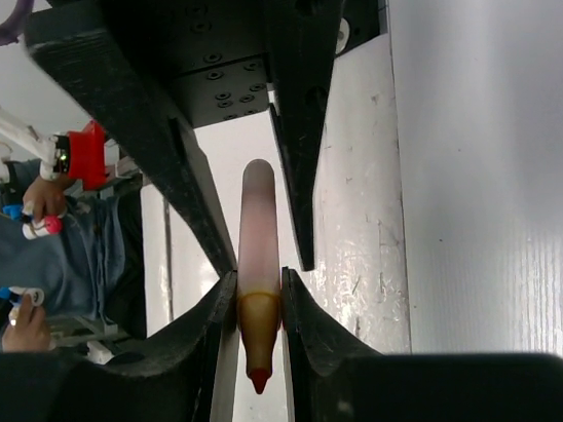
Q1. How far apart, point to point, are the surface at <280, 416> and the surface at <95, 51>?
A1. Best guess: 43.1 centimeters.

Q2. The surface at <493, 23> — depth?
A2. 25.3 centimeters.

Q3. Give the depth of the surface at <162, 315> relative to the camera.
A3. 66.0 centimeters.

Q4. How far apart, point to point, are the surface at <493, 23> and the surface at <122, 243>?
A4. Roughly 82.2 centimeters in a straight line.

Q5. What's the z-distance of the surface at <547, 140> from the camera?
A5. The surface at <547, 140> sits about 22.9 centimeters away.

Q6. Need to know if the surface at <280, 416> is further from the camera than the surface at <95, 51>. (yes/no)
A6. yes

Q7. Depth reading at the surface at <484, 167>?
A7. That's 25.8 centimeters.

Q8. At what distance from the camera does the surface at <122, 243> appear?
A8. It's 89.1 centimeters away.

